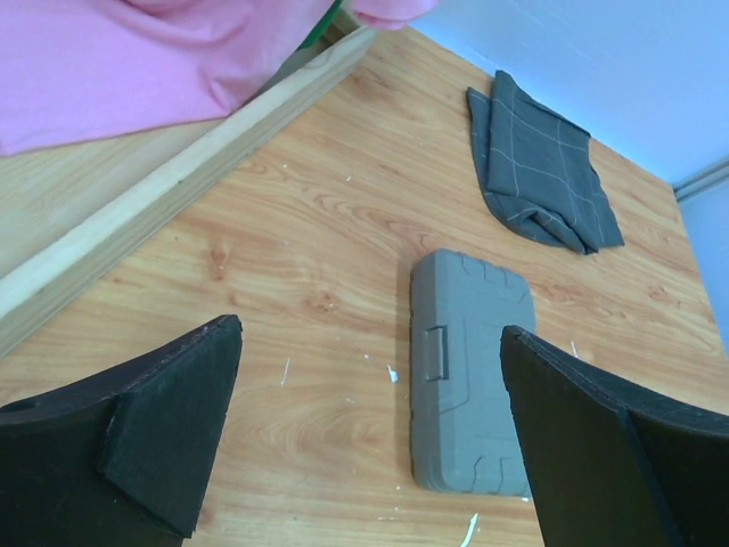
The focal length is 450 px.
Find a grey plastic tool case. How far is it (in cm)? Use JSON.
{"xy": [464, 299], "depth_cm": 38.1}
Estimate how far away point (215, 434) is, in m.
0.129
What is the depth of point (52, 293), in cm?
24.2
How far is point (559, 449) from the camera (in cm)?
10.2
